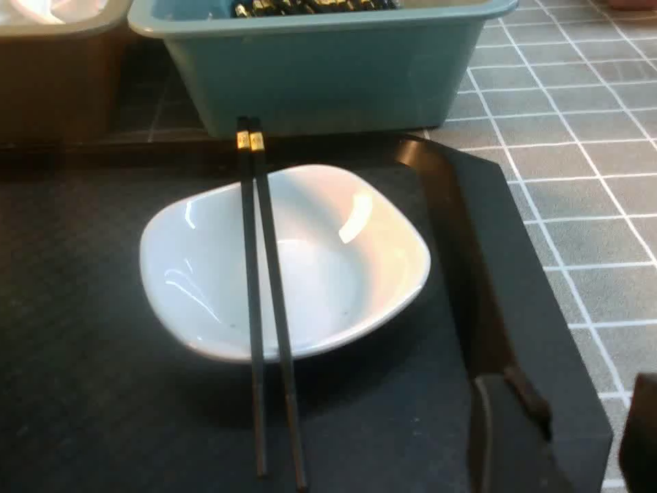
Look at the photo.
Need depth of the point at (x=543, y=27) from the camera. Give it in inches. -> 21.2 in
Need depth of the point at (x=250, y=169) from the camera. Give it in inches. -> 13.7 in
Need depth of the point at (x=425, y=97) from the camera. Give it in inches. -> 15.5 in
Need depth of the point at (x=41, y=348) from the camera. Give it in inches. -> 11.4 in
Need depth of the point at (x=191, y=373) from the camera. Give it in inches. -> 10.8 in
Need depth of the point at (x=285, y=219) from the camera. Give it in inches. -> 13.2 in
